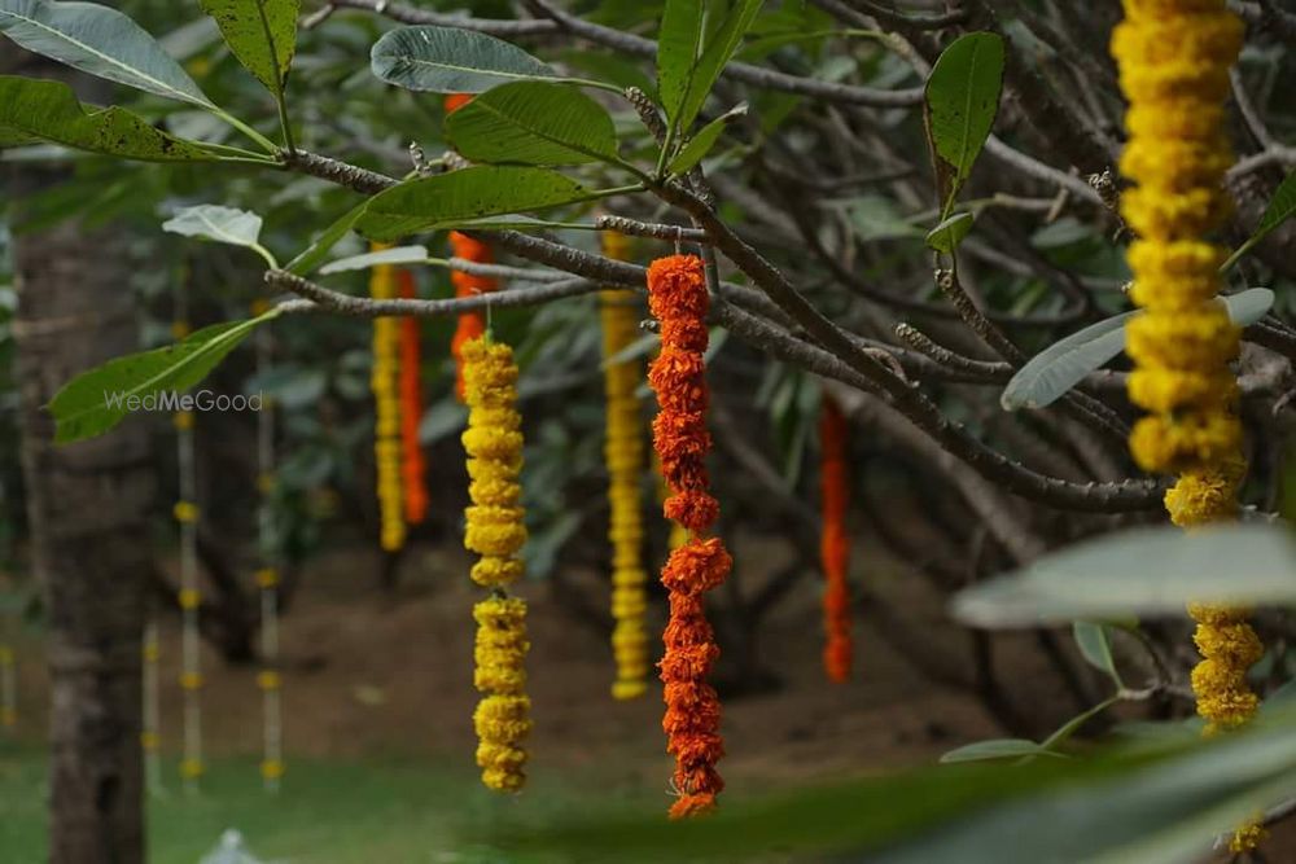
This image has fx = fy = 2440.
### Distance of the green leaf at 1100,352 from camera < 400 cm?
Yes.

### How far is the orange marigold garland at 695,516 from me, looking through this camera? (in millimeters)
Roughly 2377 mm.

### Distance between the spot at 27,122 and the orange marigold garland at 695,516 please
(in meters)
Roughly 0.79 m.

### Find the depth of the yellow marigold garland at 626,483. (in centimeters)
Roughly 377 cm.

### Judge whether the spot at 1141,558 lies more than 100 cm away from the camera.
Yes.

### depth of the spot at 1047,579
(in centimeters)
Roughly 153 cm.

